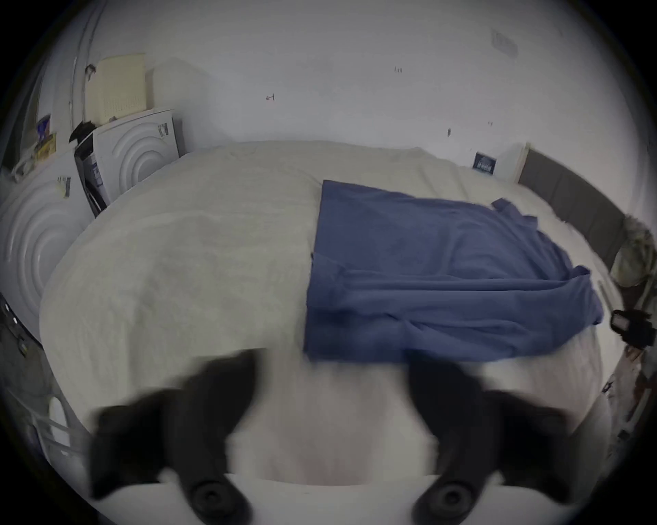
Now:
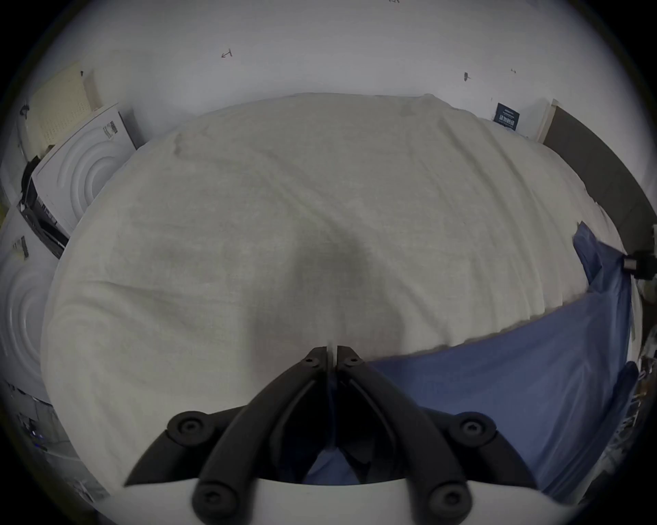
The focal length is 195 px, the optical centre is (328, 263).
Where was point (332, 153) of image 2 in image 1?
[345, 176]
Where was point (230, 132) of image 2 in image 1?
[278, 157]
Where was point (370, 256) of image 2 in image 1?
[362, 208]
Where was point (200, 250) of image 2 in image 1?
[277, 200]
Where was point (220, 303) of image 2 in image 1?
[292, 215]
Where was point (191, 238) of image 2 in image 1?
[270, 196]
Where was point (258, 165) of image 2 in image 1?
[305, 175]
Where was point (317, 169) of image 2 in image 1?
[338, 181]
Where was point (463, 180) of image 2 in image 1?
[418, 192]
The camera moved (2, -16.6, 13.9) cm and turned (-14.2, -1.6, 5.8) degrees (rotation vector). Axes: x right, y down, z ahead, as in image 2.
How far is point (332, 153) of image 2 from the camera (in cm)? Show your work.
Same point in image 1: (345, 176)
Lens distortion: too large to triangulate
Depth by eye ~ 22.1 cm
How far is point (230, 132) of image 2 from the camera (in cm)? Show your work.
Same point in image 1: (278, 157)
Lens distortion: too large to triangulate
Depth by eye ~ 31.1 cm
